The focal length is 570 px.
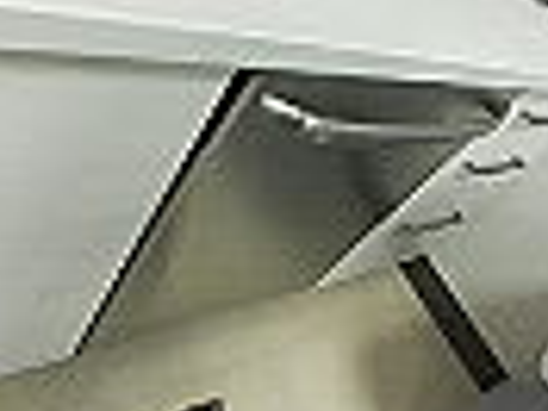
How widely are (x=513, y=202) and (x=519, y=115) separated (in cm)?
51.2

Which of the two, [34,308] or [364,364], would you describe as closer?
[34,308]

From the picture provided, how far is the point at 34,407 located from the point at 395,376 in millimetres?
921

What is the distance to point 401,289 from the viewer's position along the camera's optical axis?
1.808 metres

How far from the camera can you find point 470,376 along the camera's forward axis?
5.587ft

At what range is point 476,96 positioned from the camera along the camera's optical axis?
35.57 inches

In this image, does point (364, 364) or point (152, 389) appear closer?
point (152, 389)

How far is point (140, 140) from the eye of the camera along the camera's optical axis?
62.8 cm

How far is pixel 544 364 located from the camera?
40.16 inches

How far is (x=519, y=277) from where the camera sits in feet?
5.104

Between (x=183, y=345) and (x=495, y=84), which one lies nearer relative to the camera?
(x=495, y=84)

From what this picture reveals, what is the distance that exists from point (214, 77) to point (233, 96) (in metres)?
0.045

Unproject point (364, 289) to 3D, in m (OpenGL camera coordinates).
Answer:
(0.277, -0.256, -1.721)

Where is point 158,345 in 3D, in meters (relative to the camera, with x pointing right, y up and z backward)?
(-0.255, -0.312, -1.288)

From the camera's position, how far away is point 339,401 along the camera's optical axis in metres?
1.429

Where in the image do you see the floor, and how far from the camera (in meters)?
(295, 364), 1.437 meters

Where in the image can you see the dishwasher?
(283, 208)

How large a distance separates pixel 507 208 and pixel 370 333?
525 mm

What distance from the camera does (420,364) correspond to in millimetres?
1645
